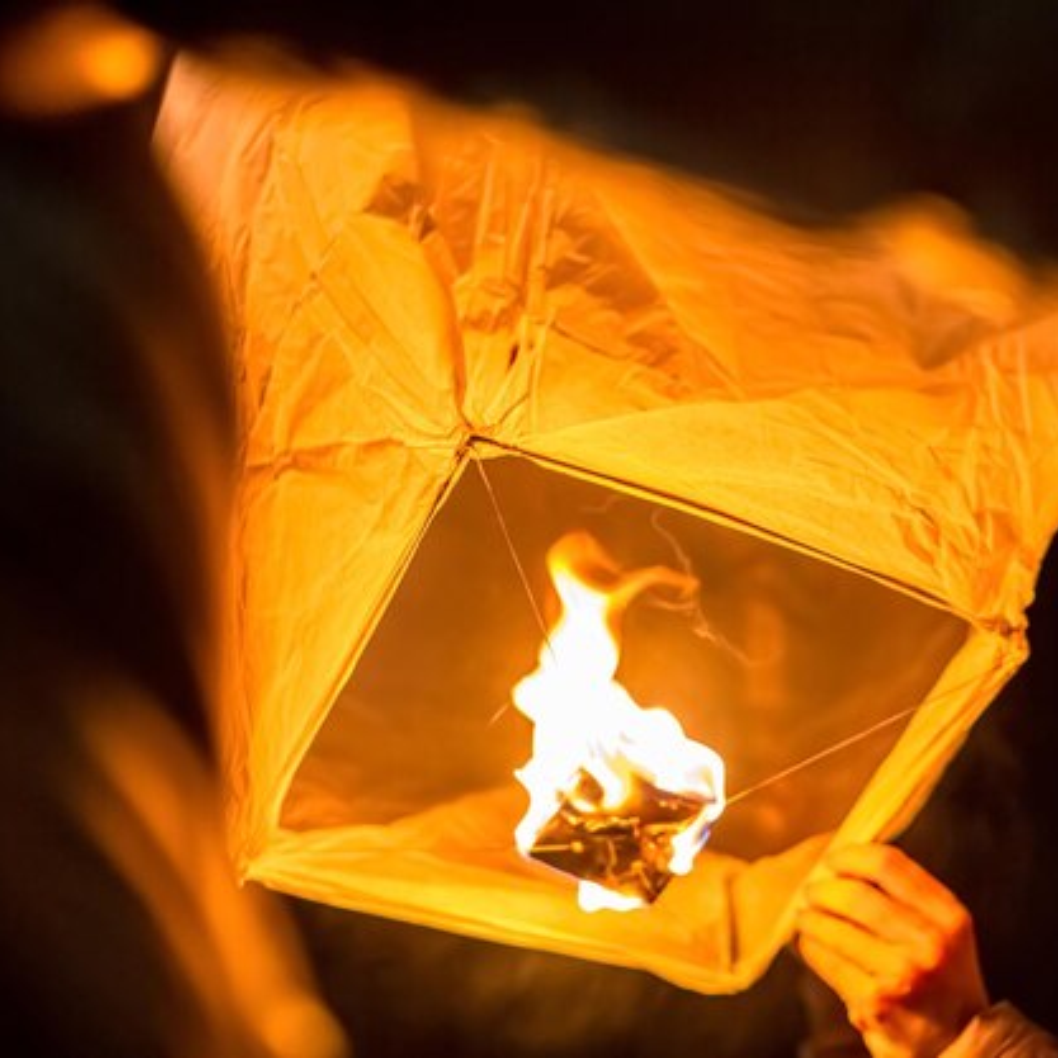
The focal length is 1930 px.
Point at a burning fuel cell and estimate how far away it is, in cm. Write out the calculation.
Position in the image: (607, 747)
Endpoints: (577, 534), (630, 909)
Size in pixels = √((630 - 577)² + (909 - 534)²) = 379 px
Actual size ≈ 19.8 cm
Distance = focal length × actual size / size in pixels = 1930 × 19.8 / 379 = 100.8 cm
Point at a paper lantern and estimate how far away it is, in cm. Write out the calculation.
Position in the image: (630, 435)
Endpoints: (242, 389), (1018, 625)
Size in pixels = √((1018 - 242)² + (625 - 389)²) = 811 px
Actual size ≈ 42.8 cm
Distance = focal length × actual size / size in pixels = 1930 × 42.8 / 811 = 101.9 cm
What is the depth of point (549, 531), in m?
1.093
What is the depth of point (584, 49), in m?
1.278
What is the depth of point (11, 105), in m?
1.299
